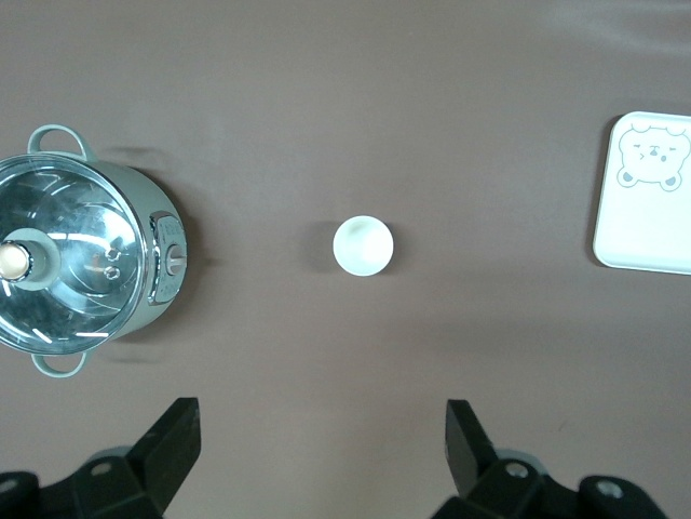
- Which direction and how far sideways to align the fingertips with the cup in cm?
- 2.8 centimeters to the right
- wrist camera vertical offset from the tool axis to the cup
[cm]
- 5.6 centimeters up
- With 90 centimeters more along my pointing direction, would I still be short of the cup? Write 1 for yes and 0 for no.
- 0
